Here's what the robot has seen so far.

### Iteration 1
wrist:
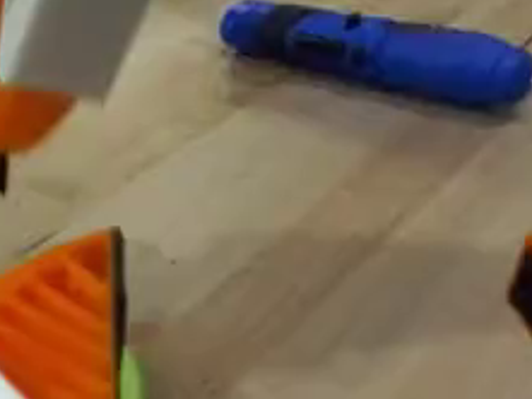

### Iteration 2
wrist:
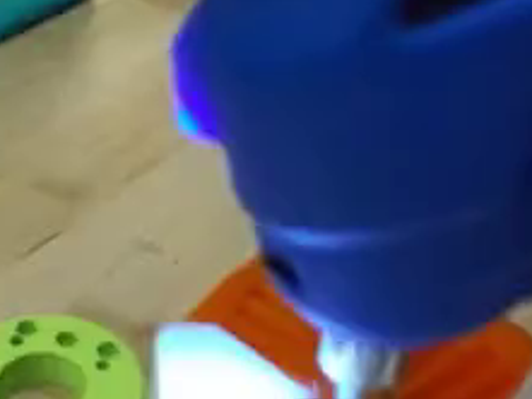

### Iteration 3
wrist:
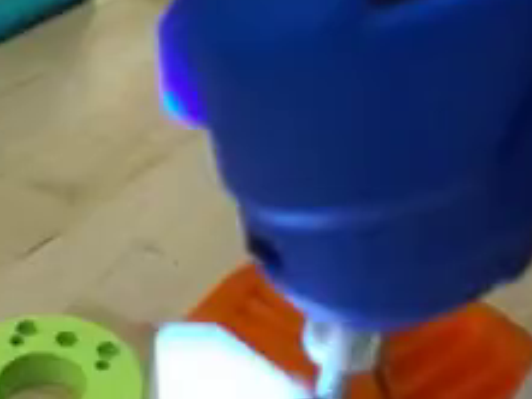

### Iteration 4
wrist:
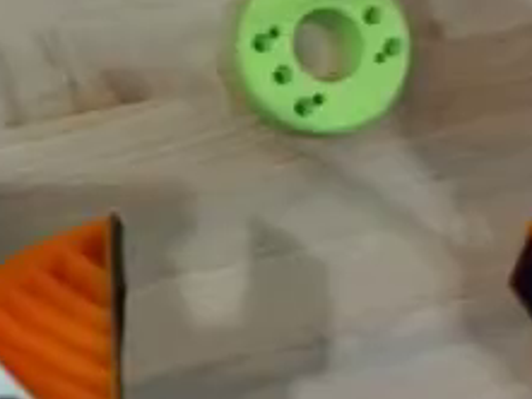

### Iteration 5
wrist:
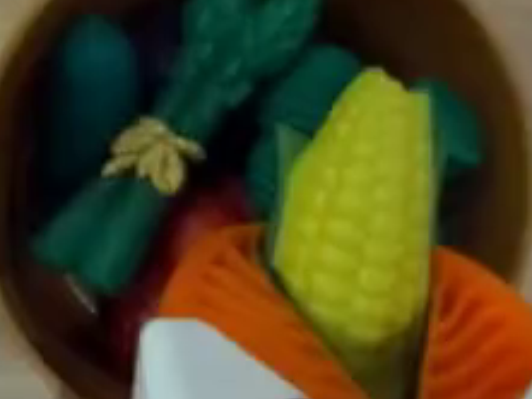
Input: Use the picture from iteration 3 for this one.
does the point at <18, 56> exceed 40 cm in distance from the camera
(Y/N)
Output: Y
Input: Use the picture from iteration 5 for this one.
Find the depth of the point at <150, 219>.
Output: ~23.9 cm
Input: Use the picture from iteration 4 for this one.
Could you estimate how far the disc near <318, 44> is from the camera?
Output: ~47.3 cm
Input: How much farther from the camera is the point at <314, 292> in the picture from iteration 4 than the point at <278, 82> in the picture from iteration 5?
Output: 22.0 cm
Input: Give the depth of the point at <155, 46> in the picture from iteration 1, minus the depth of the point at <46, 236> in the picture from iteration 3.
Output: 19.0 cm
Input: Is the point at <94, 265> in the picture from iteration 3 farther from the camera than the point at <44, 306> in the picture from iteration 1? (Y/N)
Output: Y
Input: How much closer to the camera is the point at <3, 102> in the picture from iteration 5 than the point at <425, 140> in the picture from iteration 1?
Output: 35.7 cm
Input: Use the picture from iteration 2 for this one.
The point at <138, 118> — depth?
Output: ~56.6 cm
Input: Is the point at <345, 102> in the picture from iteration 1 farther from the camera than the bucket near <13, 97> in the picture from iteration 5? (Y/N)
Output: Y
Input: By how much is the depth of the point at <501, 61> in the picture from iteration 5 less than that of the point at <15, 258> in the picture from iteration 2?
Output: 20.9 cm
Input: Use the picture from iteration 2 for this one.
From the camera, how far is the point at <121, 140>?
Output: ~54.3 cm
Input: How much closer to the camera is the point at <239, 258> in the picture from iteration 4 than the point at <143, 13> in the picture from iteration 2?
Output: 24.1 cm
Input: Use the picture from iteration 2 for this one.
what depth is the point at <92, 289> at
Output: ~42.9 cm
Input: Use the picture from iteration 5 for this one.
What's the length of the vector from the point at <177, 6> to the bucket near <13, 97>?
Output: ~5.8 cm
